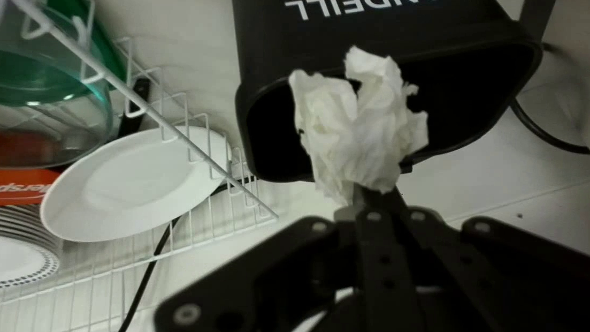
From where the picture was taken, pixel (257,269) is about 10 cm away.
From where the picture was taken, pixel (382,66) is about 15 cm away.
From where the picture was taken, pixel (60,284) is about 65 cm away.
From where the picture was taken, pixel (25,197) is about 45 cm away.
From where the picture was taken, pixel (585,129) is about 43 cm away.
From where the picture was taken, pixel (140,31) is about 35 cm away.
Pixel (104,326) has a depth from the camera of 61 cm.
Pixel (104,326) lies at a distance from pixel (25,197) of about 26 cm.
